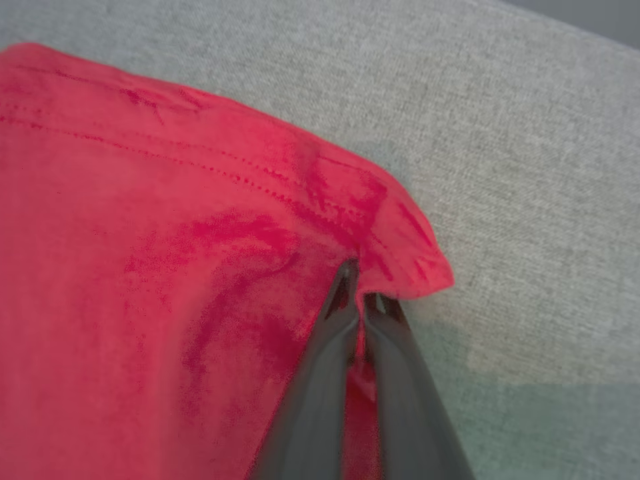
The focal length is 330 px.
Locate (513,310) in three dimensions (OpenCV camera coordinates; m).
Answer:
(0.054, 0.020, 0.087)

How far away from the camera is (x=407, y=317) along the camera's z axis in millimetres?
90

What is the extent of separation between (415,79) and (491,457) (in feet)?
0.378

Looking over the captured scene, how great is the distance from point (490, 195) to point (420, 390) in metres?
0.064

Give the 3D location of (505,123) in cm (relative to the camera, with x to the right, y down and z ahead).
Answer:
(5.8, -3.6, 9.6)

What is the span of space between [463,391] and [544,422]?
2.5 cm

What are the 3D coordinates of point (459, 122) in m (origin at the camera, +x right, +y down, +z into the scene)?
(0.044, -0.037, 0.098)

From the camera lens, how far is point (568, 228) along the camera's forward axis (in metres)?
0.090

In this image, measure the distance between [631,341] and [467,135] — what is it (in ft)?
0.248

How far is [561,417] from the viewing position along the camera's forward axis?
0.277 feet

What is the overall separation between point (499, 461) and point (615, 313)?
53 mm

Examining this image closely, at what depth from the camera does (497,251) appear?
92mm

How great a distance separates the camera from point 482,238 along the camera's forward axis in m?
0.094

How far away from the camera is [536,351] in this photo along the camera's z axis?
3.35 inches

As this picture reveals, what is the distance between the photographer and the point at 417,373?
0.064 m

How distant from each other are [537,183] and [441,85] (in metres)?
0.043

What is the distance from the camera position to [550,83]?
9.6cm

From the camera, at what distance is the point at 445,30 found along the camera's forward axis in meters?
0.101
